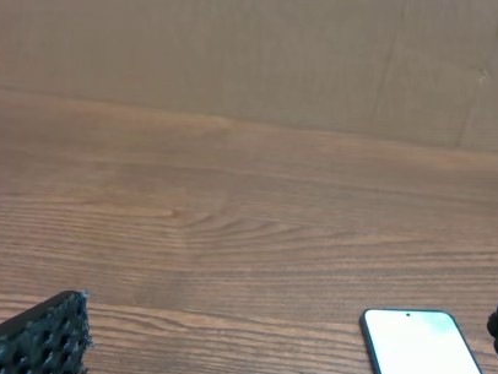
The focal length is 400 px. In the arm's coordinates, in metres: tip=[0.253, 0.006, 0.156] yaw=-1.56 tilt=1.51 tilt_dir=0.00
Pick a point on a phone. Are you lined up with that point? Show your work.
Phone: at (422, 359)
Spot straight below the gripper: below the picture
Offset right in the picture ≈ 0.127 m
Offset up in the picture ≈ 0.113 m
Picture right, in the arm's axes = (cos(yaw), sin(yaw)) = (cos(-1.56), sin(-1.56)) = (0.011, -1.000)
Picture up, in the arm's axes = (-sin(yaw), cos(yaw)) = (1.000, 0.011)
Move = offset right × picture right + offset up × picture up = 0.127 × (0.011, -1.000) + 0.113 × (1.000, 0.011) = (0.114, -0.126) m
Target = tip + move = (0.253, 0.006) + (0.114, -0.126) = (0.367, -0.120) m
Distance to move = √(0.114² + (-0.126)²) = 0.170 m
Lined up (within 0.02 m)? 0.170 ≥ 0.02, so no
